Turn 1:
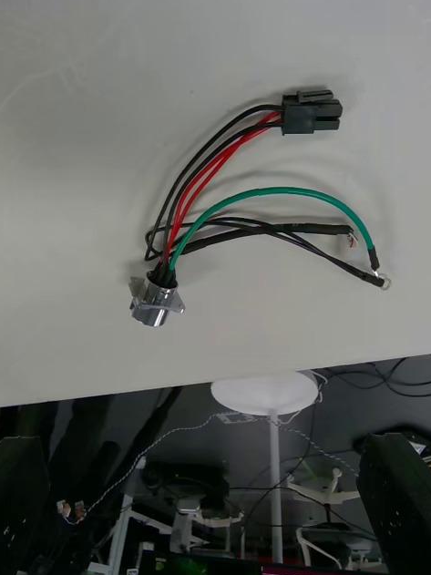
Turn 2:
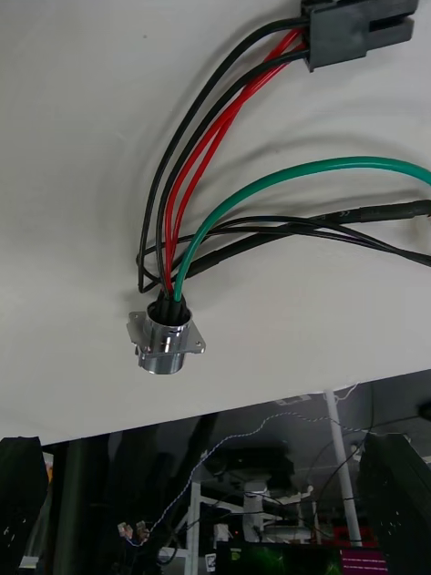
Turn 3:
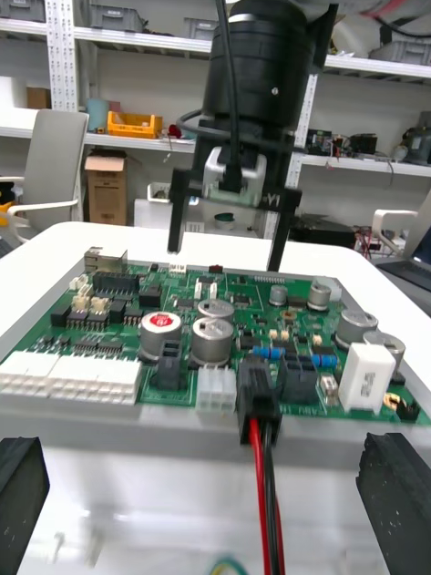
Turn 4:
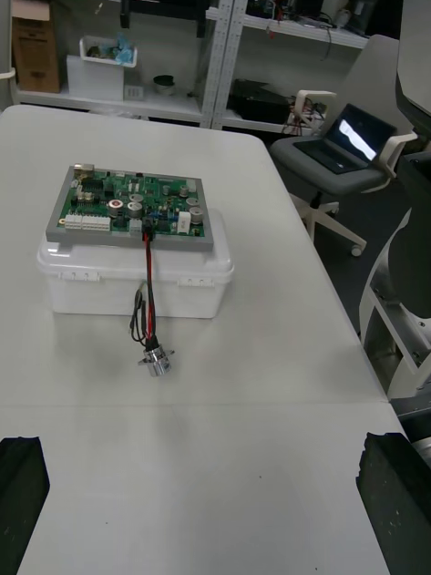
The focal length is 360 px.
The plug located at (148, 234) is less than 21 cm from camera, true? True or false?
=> False
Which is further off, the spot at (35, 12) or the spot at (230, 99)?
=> The spot at (230, 99)
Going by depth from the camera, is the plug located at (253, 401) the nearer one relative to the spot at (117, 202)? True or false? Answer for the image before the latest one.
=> True
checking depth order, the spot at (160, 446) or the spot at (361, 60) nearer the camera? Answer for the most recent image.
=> The spot at (160, 446)
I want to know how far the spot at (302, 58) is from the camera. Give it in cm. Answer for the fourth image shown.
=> Around 291.9 cm
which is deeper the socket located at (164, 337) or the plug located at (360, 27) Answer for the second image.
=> The socket
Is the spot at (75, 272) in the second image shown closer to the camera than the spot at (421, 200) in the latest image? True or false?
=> True
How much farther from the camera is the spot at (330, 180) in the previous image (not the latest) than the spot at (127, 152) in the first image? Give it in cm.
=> 275.2 cm
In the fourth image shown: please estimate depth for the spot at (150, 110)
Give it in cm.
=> Around 271.6 cm
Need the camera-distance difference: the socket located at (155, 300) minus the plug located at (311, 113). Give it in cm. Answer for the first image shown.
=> Around 8.0 cm
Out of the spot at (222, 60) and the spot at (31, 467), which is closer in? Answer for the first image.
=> The spot at (31, 467)
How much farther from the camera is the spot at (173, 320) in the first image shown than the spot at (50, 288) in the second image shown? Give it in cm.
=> 9.9 cm
